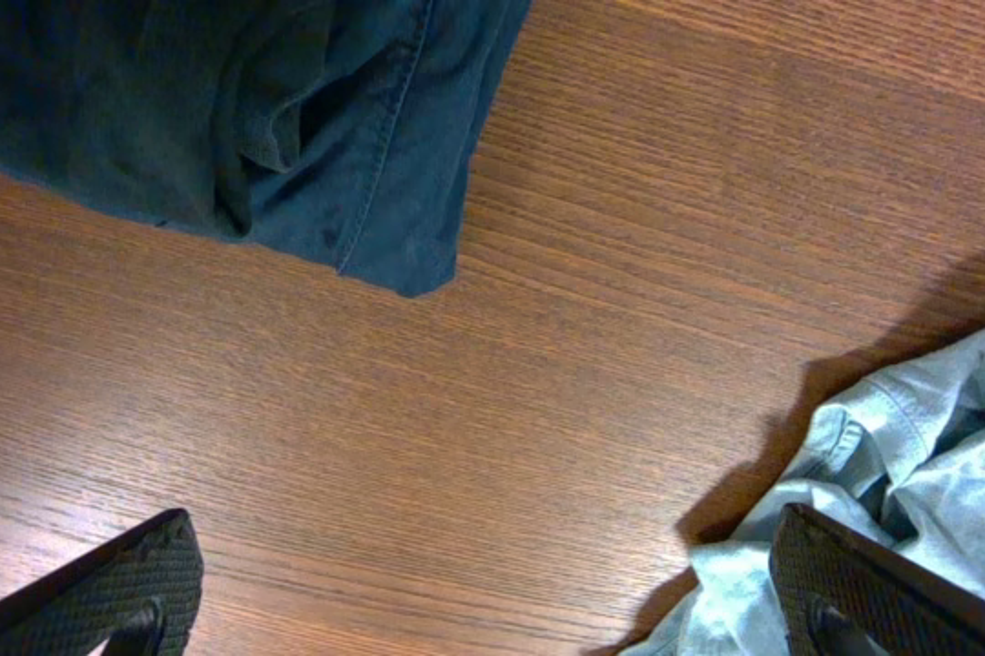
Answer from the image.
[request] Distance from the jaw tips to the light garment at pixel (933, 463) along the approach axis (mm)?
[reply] ~117 millimetres
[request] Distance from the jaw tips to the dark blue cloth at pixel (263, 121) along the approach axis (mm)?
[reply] ~91 millimetres
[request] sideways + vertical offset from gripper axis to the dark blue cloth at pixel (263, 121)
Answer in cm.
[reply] Left 5.8 centimetres and up 5.3 centimetres
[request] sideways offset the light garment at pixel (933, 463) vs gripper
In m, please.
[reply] Right 0.177 metres
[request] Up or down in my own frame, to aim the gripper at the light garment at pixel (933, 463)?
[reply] Down
